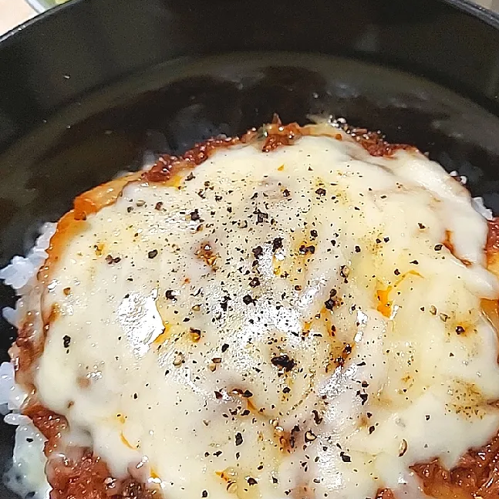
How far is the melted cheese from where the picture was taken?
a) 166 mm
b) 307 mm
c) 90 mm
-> b
